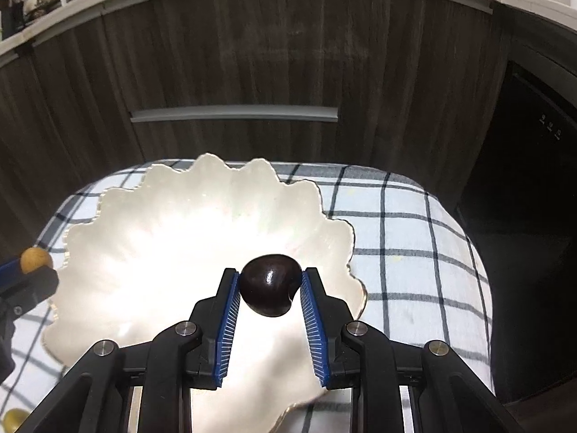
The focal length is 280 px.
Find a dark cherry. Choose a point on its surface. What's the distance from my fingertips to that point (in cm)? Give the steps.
Where the fingertips would meet: at (271, 277), depth ~ 12.9 cm
Dark cherry: at (269, 281), depth ~ 10.5 cm
Forward = object depth - fingertip depth = 10.5 - 12.9 = -2.4 cm
Right of the fingertips ~ -0.1 cm
Down from the fingertips ~ -0.5 cm
Total distance = sqrt(forward**2 + right**2 + down**2) = sqrt((-2.4)**2 + (-0.1)**2 + (-0.5)**2) = 2.5 cm
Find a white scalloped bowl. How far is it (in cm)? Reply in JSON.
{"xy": [156, 249], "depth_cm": 28.8}
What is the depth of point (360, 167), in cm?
37.4
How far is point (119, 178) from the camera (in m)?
0.393
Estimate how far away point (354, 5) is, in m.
0.437
